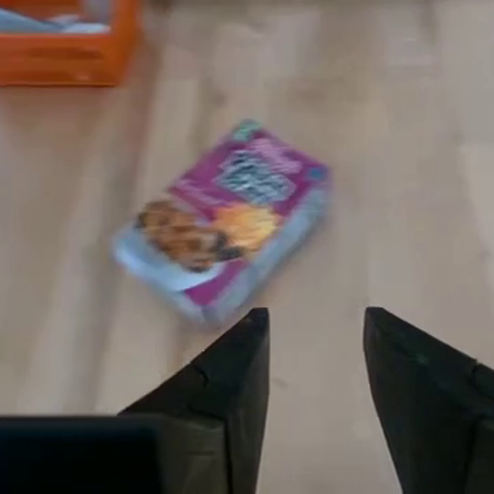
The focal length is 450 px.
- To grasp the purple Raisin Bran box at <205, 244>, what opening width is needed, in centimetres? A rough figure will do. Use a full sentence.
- A grasp on the purple Raisin Bran box at <205, 244> requires a jaw opening of about 8 cm.
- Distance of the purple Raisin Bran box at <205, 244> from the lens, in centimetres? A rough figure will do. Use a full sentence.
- The z-distance from the camera to the purple Raisin Bran box at <205, 244> is 25 cm.
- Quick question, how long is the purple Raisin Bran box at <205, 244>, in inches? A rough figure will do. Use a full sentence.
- The true length of the purple Raisin Bran box at <205, 244>, not its pixel size, is 5 in.
